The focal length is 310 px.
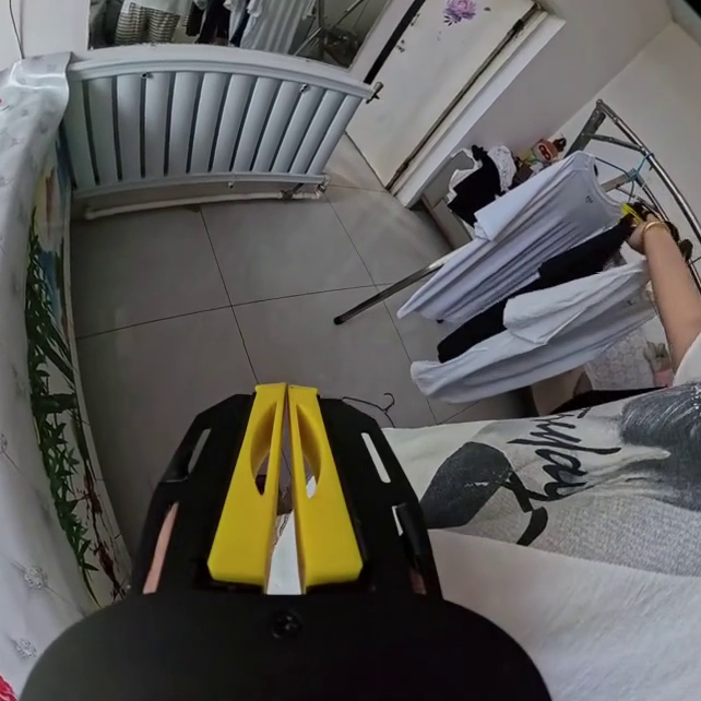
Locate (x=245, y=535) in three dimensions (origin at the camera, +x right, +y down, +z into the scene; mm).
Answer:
(-23, 42, 59)

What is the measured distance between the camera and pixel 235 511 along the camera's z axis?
0.210ft

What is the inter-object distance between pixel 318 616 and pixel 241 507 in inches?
1.32

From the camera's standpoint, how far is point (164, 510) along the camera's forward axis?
59mm

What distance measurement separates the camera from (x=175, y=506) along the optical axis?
6.1cm

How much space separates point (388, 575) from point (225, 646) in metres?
0.04

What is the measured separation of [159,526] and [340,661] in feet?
0.17

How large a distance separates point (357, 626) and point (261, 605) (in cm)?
1.8

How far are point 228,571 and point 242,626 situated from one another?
15mm

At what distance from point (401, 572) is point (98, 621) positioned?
6.5 cm

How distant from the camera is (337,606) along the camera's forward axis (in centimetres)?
4.4

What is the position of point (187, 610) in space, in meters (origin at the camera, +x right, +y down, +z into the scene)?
(-0.028, 0.047, 0.037)

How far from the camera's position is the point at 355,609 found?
44 millimetres

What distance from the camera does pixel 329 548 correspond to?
61 mm

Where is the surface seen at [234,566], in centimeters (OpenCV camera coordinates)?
(-2.3, 4.6, 5.2)

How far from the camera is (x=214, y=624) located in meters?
0.04

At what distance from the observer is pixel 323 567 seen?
5.6cm

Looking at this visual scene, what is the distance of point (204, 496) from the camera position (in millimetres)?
66
